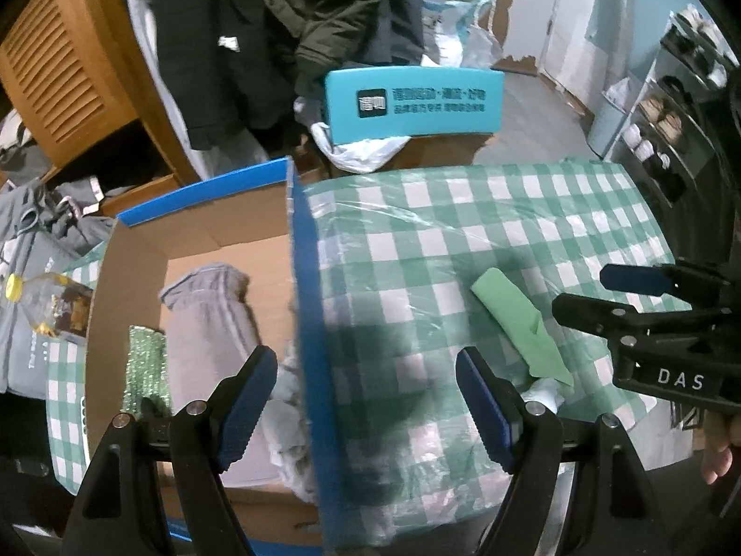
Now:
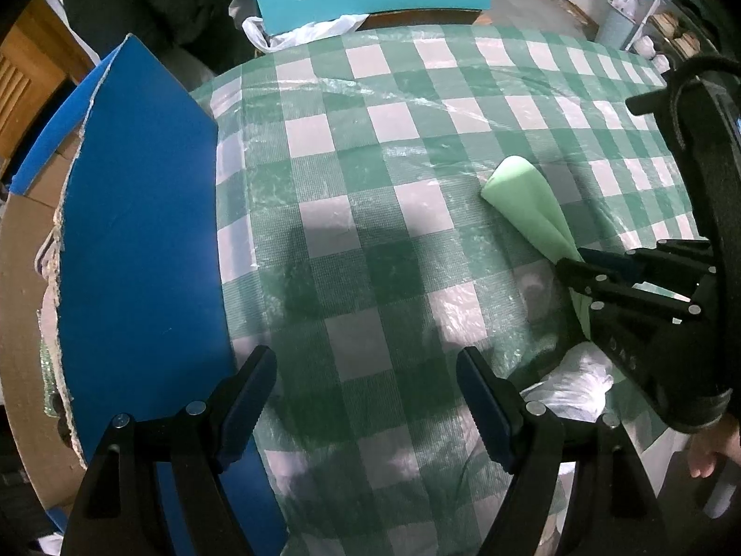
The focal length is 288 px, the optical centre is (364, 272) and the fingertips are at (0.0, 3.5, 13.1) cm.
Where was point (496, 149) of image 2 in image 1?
[493, 261]
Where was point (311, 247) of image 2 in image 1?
[387, 318]
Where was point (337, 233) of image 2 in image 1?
[400, 311]
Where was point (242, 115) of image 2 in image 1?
[337, 224]
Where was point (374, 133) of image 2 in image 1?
[421, 250]
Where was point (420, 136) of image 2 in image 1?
[448, 253]
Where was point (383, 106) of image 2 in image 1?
[426, 231]
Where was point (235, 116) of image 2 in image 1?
[333, 223]
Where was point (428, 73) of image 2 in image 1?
[455, 207]
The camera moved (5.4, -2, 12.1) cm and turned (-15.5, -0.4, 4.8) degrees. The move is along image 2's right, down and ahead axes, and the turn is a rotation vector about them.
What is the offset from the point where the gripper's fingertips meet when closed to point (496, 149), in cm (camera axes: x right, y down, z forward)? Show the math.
Match in image 1: (493, 261)
Lens distortion: too large to triangulate
Depth ≈ 18.0 cm
Right of the camera ≈ 9.6 cm
Down from the camera ≈ -9.0 cm
From the fingertips = (right, down, depth) - fingertips = (9.6, -9.0, 18.0) - (0.0, 3.5, 13.1) = (9.6, -12.5, 4.9) cm
If I closed now, would that point be between the fingertips? no
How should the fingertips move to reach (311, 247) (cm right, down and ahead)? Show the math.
Match in image 1: (387, 318)
Lens distortion: small
Without the rotation = (387, 318) rotated by (15.5, 0.4, -4.8) degrees = (389, 237)
Shift in x = 389 - 311 = 78 px
Pixels from centre = 389 - 364 = 25 px
Depth = (focal length × move right - pixels from centre × move ahead) / shift = (288 × 5.4 - 25 × 12.1) / 78 = (1555.2 - 302.5) / 78 = 1252.7 / 78 = 16.1 cm
Right of the camera = (x - centre x) × depth / focal length = (311 - 364) × 16.1 / 288 = -3.0 cm
Down from the camera = (y - centre y) × depth / focal length = (247 - 272) × 16.1 / 288 = -1.4 cm
From the fingertips = (right, down, depth) - fingertips = (-3.0, -1.4, 16.1) - (0.0, 3.5, 13.1) = (-3.0, -4.9, 3.0) cm
If I closed now, would that point be between the fingertips? no
